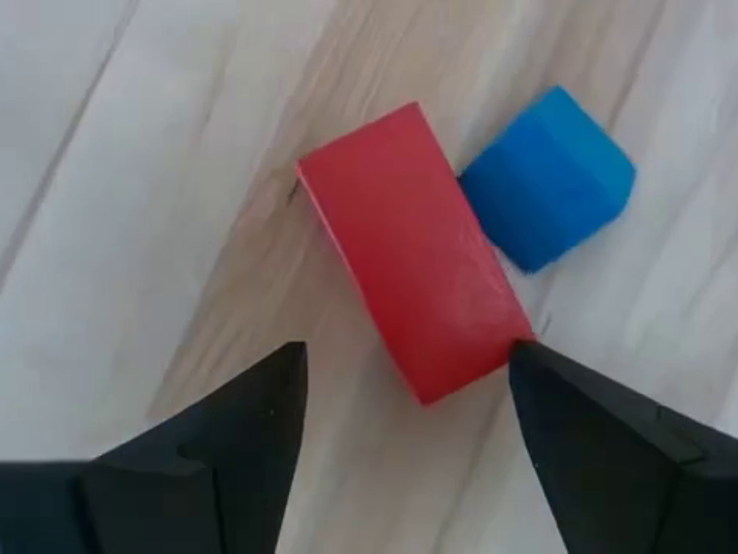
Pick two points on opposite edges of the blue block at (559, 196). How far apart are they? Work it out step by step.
Actual size ≈ 2.9 cm
Edges: (500, 137), (594, 231)
Apparent size = sqrt((594 - 500)^2 + (231 - 137)^2) = 133 px
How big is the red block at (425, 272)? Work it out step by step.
Actual size ≈ 5.8 cm
Edges: (354, 132), (479, 376)
Apparent size = sqrt((479 - 354)^2 + (376 - 132)^2) = 274 px
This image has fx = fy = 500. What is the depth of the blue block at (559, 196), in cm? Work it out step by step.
Distance = focal length * actual size / apparent size = 500 * 2.9 / 133 = 10.9 cm
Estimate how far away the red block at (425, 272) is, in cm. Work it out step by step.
Distance = focal length * actual size / apparent size = 500 * 5.8 / 274 = 10.6 cm
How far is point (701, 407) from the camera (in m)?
0.122
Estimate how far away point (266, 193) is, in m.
0.120
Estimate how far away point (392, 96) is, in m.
0.122
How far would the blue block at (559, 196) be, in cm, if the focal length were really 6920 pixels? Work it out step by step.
Distance = focal length * actual size / apparent size = 6920 * 2.9 / 133 = 150.9 cm
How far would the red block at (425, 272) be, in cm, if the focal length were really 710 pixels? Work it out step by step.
Distance = focal length * actual size / apparent size = 710 * 5.8 / 274 = 15.0 cm
